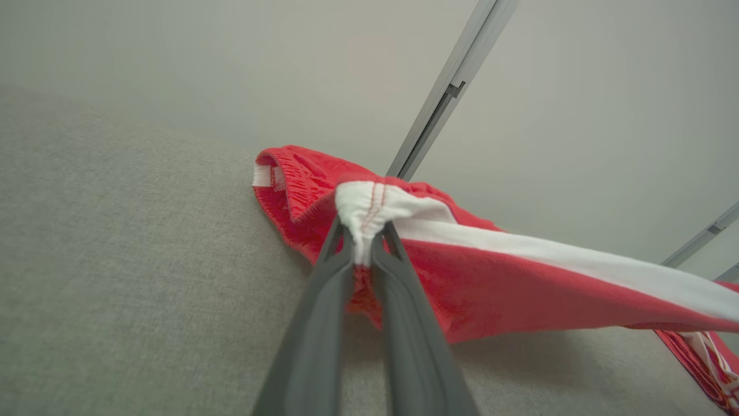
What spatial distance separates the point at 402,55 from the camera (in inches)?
21.03

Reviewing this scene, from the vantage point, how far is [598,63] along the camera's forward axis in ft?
1.88

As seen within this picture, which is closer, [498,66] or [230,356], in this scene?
[230,356]

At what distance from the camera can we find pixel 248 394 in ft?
0.42

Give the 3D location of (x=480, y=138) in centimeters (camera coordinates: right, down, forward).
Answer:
(25.7, -13.7, 65.1)

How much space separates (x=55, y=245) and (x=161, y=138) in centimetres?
15.4

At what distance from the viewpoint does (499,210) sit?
0.78m

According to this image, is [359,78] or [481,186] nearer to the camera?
[359,78]

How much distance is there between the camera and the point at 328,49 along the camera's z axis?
1.695 ft

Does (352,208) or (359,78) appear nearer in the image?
(352,208)

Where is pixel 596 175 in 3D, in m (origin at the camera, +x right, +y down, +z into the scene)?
(0.607, -0.060, 0.741)

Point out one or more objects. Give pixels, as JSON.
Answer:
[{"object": "cloth", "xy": [491, 283]}]

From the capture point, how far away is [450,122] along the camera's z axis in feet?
2.05

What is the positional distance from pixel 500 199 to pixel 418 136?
30.5cm

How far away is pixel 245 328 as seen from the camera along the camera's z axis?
15.2cm

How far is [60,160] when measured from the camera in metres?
0.20

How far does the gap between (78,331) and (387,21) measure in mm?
558

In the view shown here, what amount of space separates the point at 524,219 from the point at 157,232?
0.85 meters
